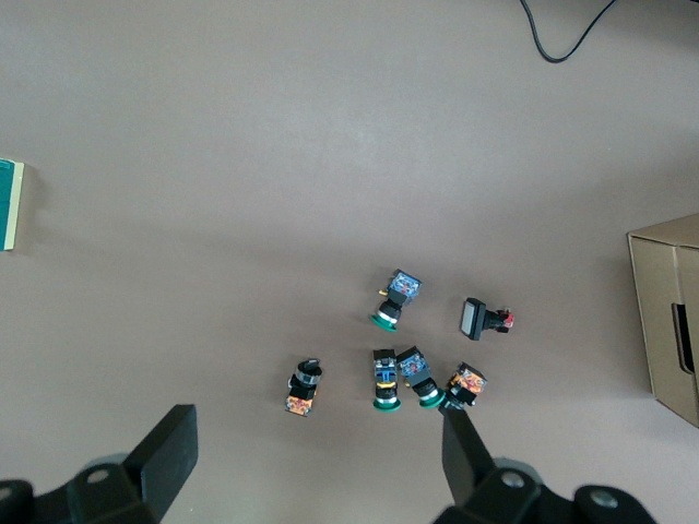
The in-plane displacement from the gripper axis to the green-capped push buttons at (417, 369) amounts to 102 mm right and 127 mm down.
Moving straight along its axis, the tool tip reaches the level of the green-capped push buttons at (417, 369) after 387 mm.
